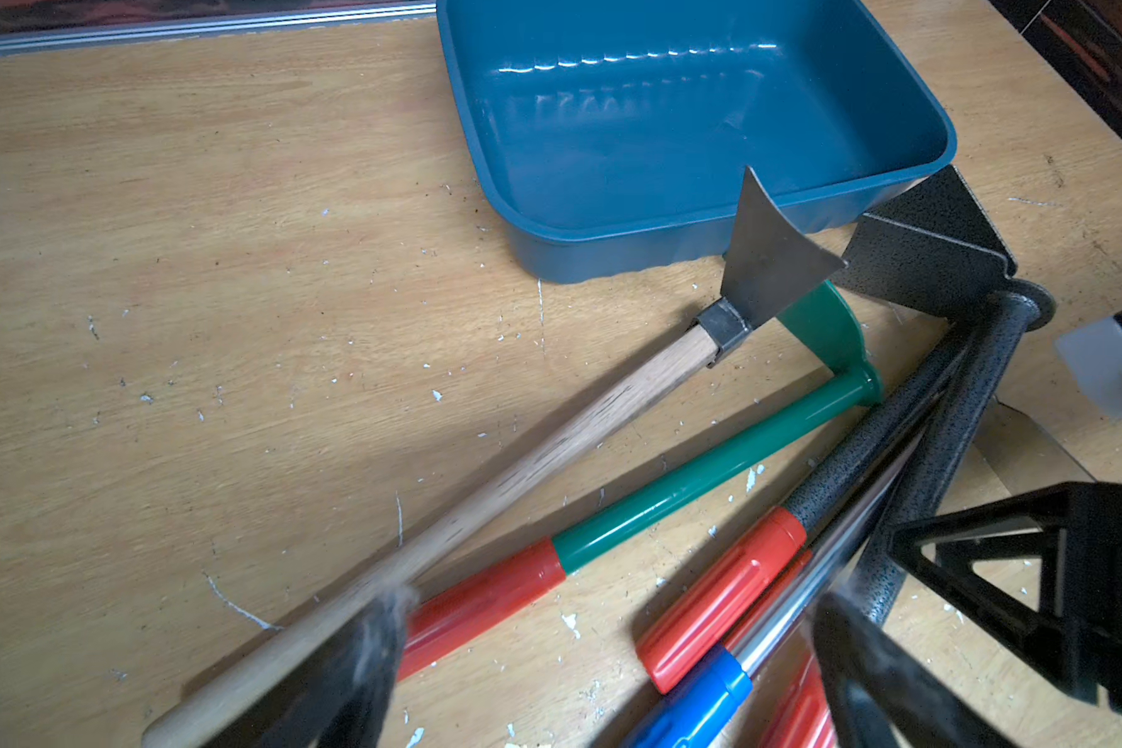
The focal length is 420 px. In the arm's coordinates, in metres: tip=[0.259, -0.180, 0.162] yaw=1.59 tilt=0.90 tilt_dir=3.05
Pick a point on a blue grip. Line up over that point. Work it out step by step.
Blue grip: at (693, 699)
Where the gripper would land: (554, 591)
Error right in the picture ≈ 0.068 m
Error up in the picture ≈ -0.044 m
Picture right, in the arm's axes = (cos(yaw), sin(yaw)) = (cos(1.59), sin(1.59)) = (-0.019, 1.000)
Picture up, in the arm's axes = (-sin(yaw), cos(yaw)) = (-1.000, -0.019)
Move = error right · picture right + error up · picture up = 0.068 · (-0.019, 1.000) + (-0.044) · (-1.000, -0.019) = (0.043, 0.069) m
New position = tip + move = (0.259, -0.180) + (0.043, 0.069) = (0.302, -0.111) m
Distance to move = √(0.043² + 0.069²) = 0.081 m
Lined up before moving (within 0.02 m)? 0.081 ≥ 0.02, so no
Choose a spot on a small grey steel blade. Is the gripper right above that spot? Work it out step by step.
Small grey steel blade: at (776, 260)
Where the gripper would land: (554, 591)
Error right in the picture ≈ 0.104 m
Error up in the picture ≈ 0.147 m
Picture right, in the arm's axes = (cos(yaw), sin(yaw)) = (cos(1.59), sin(1.59)) = (-0.019, 1.000)
Picture up, in the arm's axes = (-sin(yaw), cos(yaw)) = (-1.000, -0.019)
Move = error right · picture right + error up · picture up = 0.104 · (-0.019, 1.000) + 0.147 · (-1.000, -0.019) = (-0.149, 0.101) m
New position = tip + move = (0.259, -0.180) + (-0.149, 0.101) = (0.110, -0.079) m
Distance to move = √((-0.149)² + 0.101²) = 0.180 m
Lined up (within 0.02 m)? 0.180 ≥ 0.02, so no
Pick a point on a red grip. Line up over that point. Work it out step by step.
Red grip: at (509, 601)
Where the gripper would land: (554, 591)
Error right in the picture ≈ -0.025 m
Error up in the picture ≈ -0.004 m
Picture right, in the arm's axes = (cos(yaw), sin(yaw)) = (cos(1.59), sin(1.59)) = (-0.019, 1.000)
Picture up, in the arm's axes = (-sin(yaw), cos(yaw)) = (-1.000, -0.019)
Move = error right · picture right + error up · picture up = -0.025 · (-0.019, 1.000) + (-0.004) · (-1.000, -0.019) = (0.004, -0.025) m
New position = tip + move = (0.259, -0.180) + (0.004, -0.025) = (0.263, -0.205) m
Distance to move = √(0.004² + (-0.025)²) = 0.025 m
Lined up before moving (within 0.02 m)? 0.025 ≥ 0.02, so no
